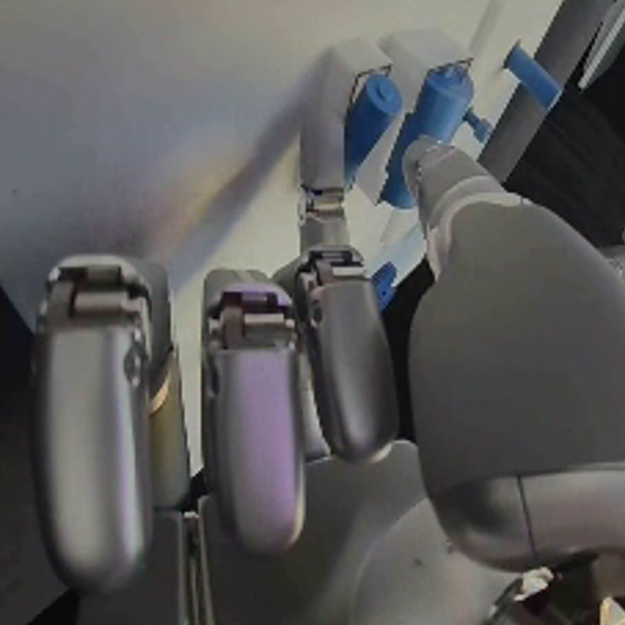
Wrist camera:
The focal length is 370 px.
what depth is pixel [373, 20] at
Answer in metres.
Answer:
0.110 m
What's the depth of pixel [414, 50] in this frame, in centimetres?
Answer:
11.9 cm
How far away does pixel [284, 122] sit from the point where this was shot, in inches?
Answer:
4.7 in
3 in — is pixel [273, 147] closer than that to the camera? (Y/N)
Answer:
N
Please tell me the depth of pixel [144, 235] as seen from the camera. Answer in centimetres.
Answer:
11.0 cm
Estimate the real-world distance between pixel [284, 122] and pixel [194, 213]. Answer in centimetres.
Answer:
3.9 cm
